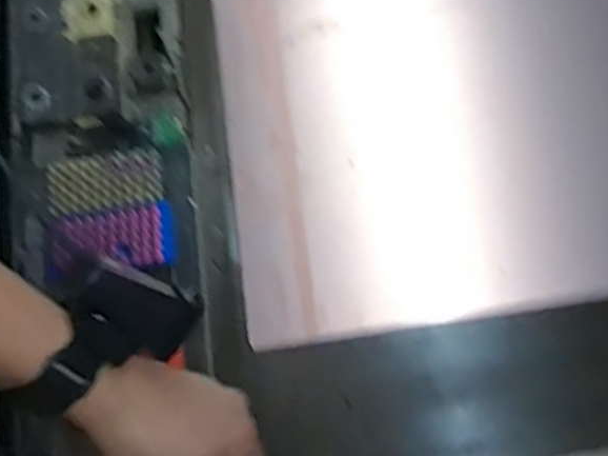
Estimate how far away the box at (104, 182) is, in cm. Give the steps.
Opposite edges: (46, 189), (162, 173)
Physical size ~ 11.0 cm
Apparent size = sqrt((162 - 46)**2 + (189 - 173)**2) = 117 px
Focal length ~ 650 px
Distance = focal length * physical size / apparent size = 650 * 11.0 / 117 = 61.1 cm
